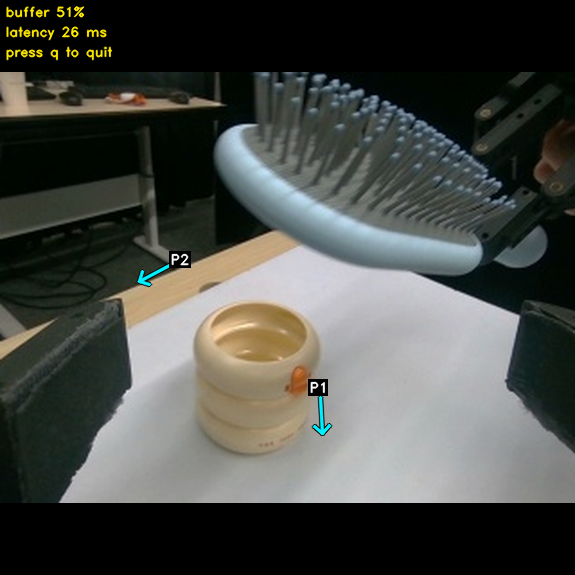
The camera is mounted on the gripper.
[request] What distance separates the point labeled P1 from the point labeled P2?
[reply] 155.9cm
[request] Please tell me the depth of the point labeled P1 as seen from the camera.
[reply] 35.7cm
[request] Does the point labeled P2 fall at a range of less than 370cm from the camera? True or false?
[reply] True
